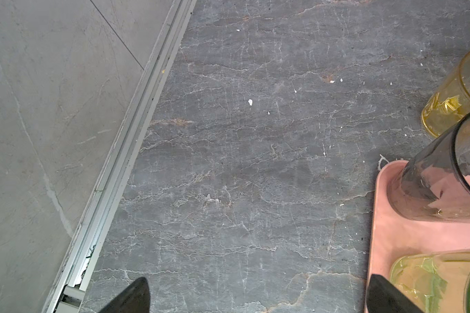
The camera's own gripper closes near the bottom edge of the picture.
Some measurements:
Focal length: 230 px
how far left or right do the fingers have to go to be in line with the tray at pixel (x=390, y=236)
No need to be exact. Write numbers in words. right: sixteen centimetres
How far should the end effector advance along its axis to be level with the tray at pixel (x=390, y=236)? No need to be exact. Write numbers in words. fifteen centimetres
